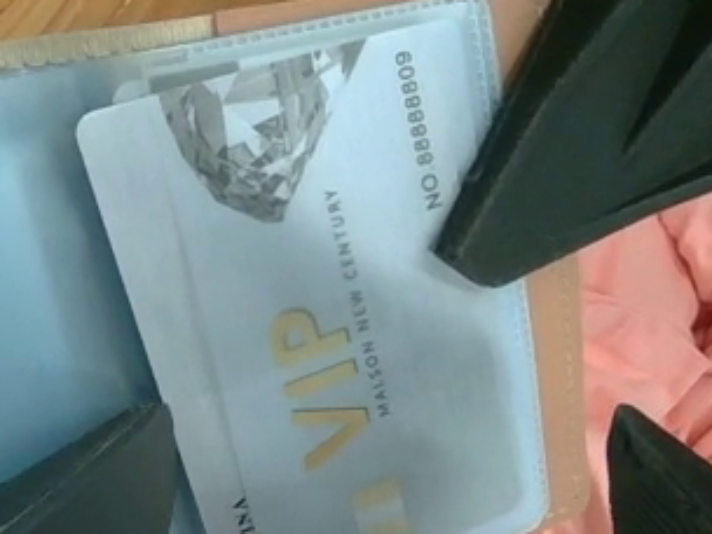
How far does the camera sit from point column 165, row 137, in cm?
Approx. 13.7 cm.

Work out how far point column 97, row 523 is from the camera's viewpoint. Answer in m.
Approx. 0.114 m.

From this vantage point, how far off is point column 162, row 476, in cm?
Approx. 14.2 cm.

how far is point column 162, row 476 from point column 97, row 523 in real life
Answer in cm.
Approx. 2.8 cm.

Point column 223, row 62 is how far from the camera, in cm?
Approx. 14.0 cm.

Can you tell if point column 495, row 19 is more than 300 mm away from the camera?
No.

